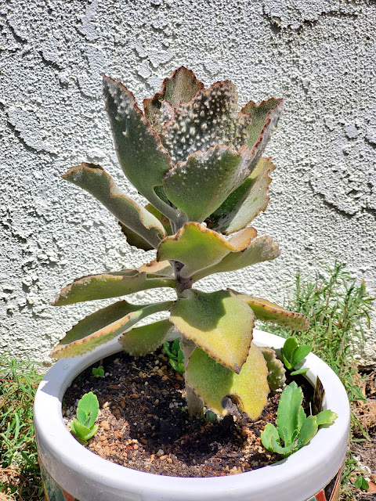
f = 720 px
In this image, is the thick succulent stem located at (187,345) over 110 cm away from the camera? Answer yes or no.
no

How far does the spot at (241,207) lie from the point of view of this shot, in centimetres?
68.4 cm

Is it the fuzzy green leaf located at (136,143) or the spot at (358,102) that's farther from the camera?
the spot at (358,102)

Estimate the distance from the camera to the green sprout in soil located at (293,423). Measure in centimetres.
61.7 cm

